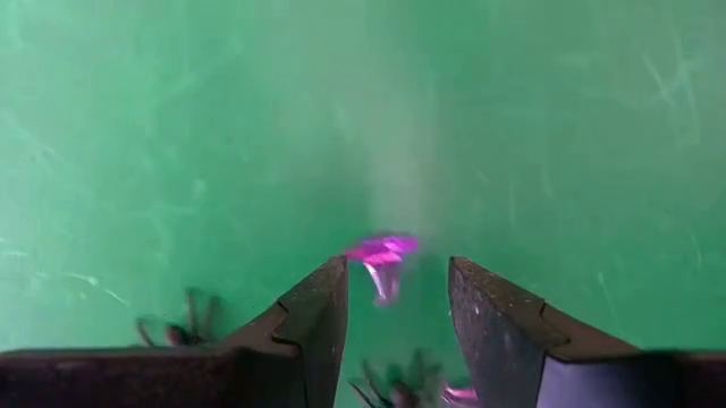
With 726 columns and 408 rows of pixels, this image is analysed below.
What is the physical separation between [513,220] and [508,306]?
5.7cm

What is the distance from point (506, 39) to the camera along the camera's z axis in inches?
5.00

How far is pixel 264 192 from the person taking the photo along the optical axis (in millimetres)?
118

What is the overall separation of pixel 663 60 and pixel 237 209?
15.8cm

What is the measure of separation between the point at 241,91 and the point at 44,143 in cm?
6.2

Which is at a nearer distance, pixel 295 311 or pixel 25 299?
pixel 295 311

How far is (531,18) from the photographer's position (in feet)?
0.420

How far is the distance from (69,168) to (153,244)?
3.5cm

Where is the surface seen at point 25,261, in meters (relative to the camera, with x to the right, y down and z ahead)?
(-0.104, 0.016, 0.111)

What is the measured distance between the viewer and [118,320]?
11.2 centimetres

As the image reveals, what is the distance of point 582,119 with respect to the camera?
12.8 centimetres

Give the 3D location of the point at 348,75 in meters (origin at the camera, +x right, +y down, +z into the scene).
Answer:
(-0.006, -0.044, 0.122)

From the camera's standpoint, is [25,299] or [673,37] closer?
[25,299]

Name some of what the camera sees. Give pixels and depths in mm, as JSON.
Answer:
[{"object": "purple trinket", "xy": [383, 254], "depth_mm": 120}]

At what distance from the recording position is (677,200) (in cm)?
12.9

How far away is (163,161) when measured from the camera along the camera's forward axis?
0.380 ft

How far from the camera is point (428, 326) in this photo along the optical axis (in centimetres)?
12.0

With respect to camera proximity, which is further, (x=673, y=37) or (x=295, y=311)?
(x=673, y=37)
